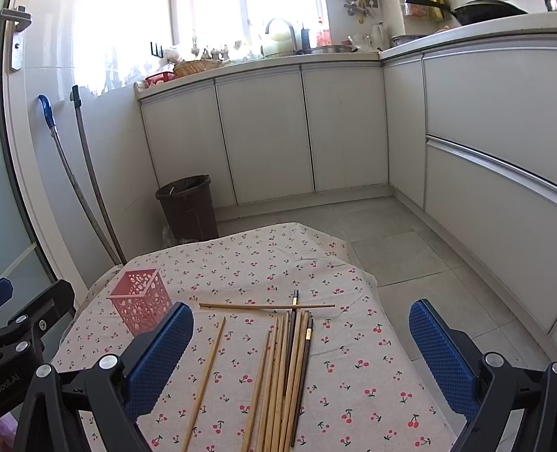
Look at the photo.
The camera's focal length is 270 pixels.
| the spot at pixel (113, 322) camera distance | 17 in |
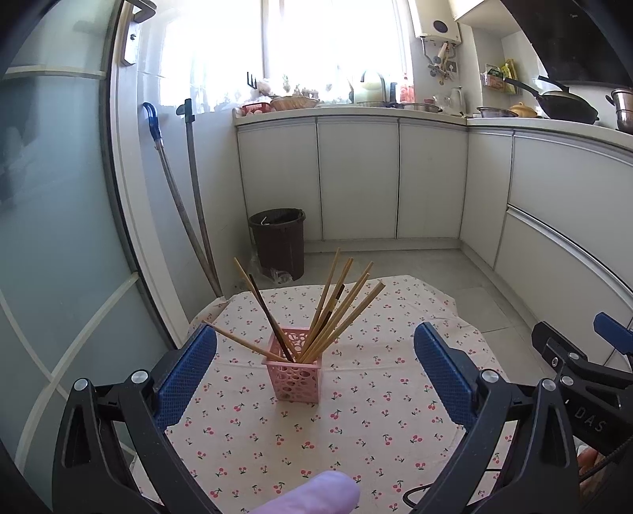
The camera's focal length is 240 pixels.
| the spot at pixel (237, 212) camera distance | 45 in |
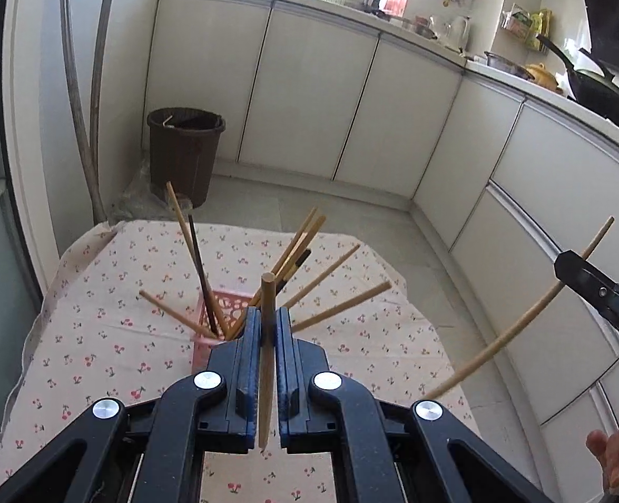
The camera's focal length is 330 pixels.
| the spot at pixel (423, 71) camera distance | 43 in |
